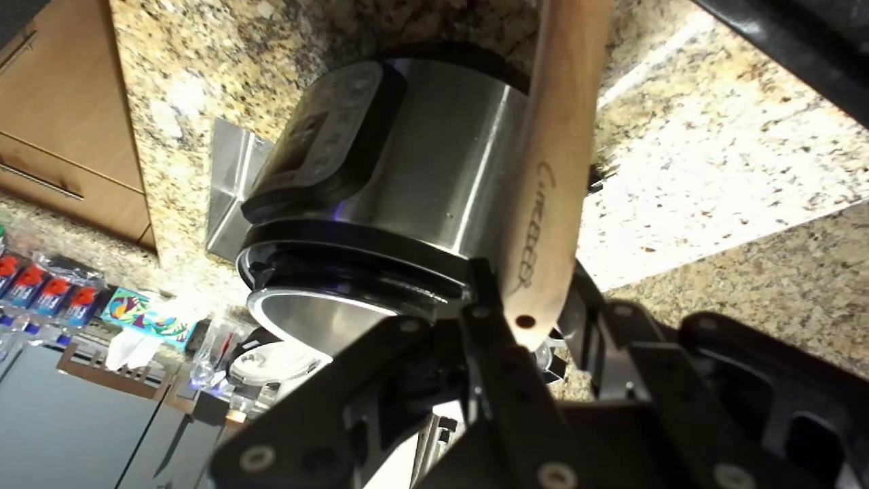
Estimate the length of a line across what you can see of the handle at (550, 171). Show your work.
Actual span: about 2.0 cm
Endpoints: (521, 167), (587, 178)
Apparent span = sqrt((587 - 521)^2 + (178 - 167)^2) = 67 px
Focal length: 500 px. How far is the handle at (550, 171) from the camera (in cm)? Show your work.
Depth = focal length * actual span / apparent span = 500 * 2.0 / 67 = 14.9 cm
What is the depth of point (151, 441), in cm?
435.9
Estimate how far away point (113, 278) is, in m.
1.31
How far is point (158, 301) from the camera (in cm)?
135.5
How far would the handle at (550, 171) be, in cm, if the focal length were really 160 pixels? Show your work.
Depth = focal length * actual span / apparent span = 160 * 2.0 / 67 = 4.8 cm
